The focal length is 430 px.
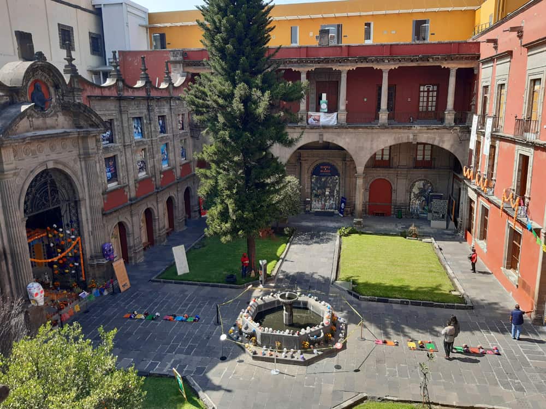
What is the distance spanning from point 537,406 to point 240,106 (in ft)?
50.7

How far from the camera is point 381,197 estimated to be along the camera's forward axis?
112 feet

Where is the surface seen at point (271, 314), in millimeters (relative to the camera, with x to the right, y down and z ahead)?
(-80, 4609, 17969)

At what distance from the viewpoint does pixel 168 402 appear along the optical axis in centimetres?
1317

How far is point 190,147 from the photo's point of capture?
3234 cm

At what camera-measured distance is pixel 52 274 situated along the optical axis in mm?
21234

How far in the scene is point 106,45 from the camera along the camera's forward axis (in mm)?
35844

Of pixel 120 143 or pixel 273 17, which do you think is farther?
pixel 273 17

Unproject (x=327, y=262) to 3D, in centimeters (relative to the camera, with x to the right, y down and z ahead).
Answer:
(311, 329, 2430)

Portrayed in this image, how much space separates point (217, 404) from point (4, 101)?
43.2 feet

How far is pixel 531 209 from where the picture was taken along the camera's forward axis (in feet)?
58.9

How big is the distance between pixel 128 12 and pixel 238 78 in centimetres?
2123

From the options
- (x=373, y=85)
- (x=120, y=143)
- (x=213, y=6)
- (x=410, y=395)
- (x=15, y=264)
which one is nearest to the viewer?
(x=410, y=395)

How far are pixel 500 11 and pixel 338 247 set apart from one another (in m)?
18.9

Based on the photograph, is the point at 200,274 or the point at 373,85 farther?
the point at 373,85

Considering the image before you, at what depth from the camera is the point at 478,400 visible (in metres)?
13.0

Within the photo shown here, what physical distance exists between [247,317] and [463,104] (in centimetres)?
2332

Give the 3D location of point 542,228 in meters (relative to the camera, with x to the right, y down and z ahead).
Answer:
(10.45, 0.92, 16.64)

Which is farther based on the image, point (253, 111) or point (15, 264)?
point (253, 111)

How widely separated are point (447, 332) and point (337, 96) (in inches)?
840

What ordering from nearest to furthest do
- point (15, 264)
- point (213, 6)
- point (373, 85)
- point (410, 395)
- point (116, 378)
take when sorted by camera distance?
point (116, 378), point (410, 395), point (15, 264), point (213, 6), point (373, 85)

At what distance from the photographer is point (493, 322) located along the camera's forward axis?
17.5 m

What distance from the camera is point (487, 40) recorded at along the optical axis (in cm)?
2367
